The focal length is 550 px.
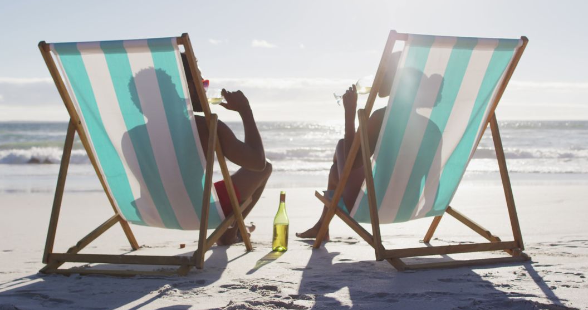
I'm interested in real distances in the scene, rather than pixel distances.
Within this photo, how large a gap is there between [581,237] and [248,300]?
2479 millimetres

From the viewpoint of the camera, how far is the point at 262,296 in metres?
2.19

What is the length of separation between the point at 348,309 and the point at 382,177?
0.97 metres

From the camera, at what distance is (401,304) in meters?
2.09

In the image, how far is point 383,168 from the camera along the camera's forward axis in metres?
2.80

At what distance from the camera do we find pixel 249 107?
2.78 meters

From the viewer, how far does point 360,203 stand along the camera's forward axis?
2.91m

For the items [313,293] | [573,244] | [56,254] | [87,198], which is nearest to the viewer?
[313,293]

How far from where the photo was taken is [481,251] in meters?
2.96

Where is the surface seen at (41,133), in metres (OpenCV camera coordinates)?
(-11.31, -0.97, 24.50)

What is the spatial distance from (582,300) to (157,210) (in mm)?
2025

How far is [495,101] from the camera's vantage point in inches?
111

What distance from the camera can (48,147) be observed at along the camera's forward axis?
55.6 ft

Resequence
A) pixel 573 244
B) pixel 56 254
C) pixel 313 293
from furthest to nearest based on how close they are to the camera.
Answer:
pixel 573 244
pixel 56 254
pixel 313 293

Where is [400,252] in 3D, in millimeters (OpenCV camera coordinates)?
(507, 469, 2610)

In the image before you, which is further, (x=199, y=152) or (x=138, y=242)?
(x=138, y=242)

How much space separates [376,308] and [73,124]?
1.70m

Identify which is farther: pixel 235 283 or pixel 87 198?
pixel 87 198

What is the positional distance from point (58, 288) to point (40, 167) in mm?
10362

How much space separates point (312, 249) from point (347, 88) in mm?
1044

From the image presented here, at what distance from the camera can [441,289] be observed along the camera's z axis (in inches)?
90.1

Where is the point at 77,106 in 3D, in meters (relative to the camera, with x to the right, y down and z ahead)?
(-1.06, -0.24, 2.69)
